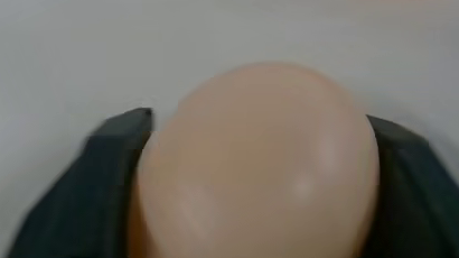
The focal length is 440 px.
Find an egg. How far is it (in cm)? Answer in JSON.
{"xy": [256, 185], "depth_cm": 6.8}
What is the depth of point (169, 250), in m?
0.07
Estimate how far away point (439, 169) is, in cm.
7.2
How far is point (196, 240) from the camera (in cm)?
6.6
